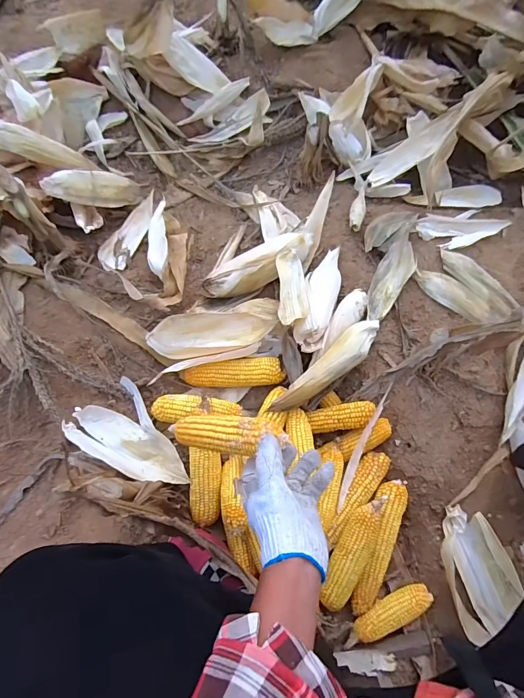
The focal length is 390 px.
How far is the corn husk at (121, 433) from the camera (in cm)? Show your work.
Endpoints: (120, 378), (187, 484)
True size ≈ 21.0 cm
Apparent size = √((187 − 120)² + (484 − 378)²) = 125 px
Distance = focal length × true size / apparent size = 390 × 21.0 / 125 = 65.5 cm
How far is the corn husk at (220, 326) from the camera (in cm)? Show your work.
Endpoints: (146, 343), (277, 316)
True size ≈ 25.8 cm
Apparent size = √((277 − 146)² + (343 − 316)²) = 134 px
Distance = focal length × true size / apparent size = 390 × 25.8 / 134 = 75.1 cm
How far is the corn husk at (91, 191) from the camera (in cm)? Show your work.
Endpoints: (39, 182), (142, 193)
True size ≈ 22.2 cm
Apparent size = √((142 − 39)² + (193 − 182)²) = 104 px
Distance = focal length × true size / apparent size = 390 × 22.2 / 104 = 83.2 cm
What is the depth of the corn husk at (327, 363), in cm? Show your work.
Endpoints: (285, 410), (377, 320)
True size ≈ 22.8 cm
Apparent size = √((377 − 285)² + (410 − 320)²) = 129 px
Distance = focal length × true size / apparent size = 390 × 22.8 / 129 = 68.9 cm
